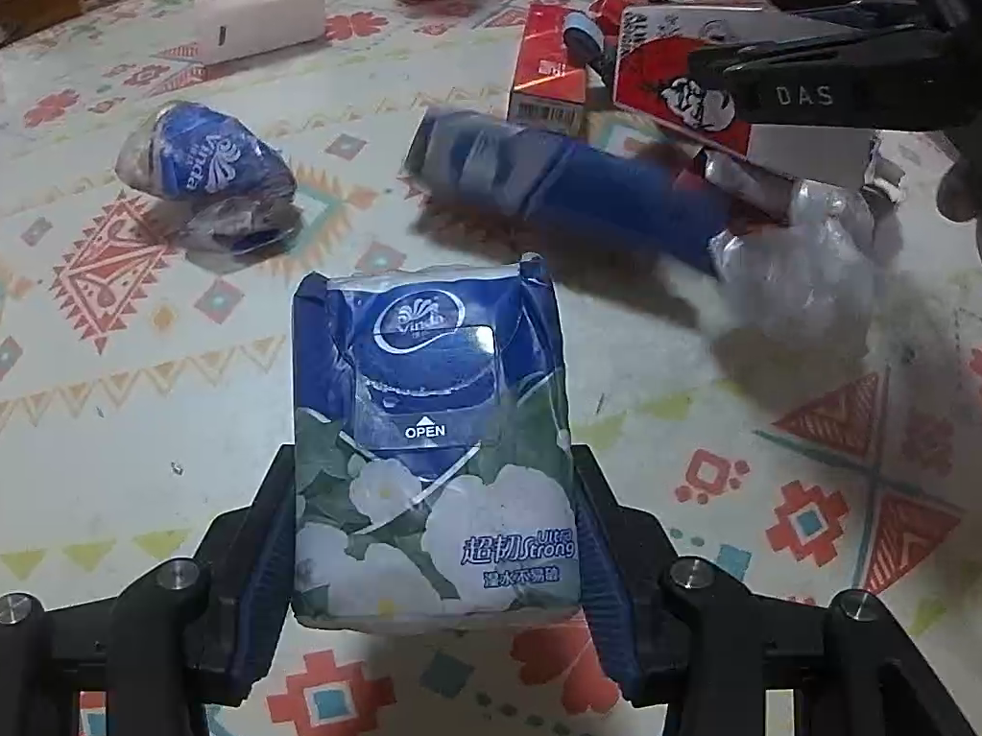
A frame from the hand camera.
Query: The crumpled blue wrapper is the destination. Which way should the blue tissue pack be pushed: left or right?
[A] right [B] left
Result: [B]
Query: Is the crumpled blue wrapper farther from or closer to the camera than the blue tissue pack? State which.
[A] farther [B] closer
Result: [A]
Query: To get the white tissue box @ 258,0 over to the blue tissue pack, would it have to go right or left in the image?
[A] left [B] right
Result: [B]
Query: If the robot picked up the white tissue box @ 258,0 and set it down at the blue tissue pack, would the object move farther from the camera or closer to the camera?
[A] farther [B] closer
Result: [B]
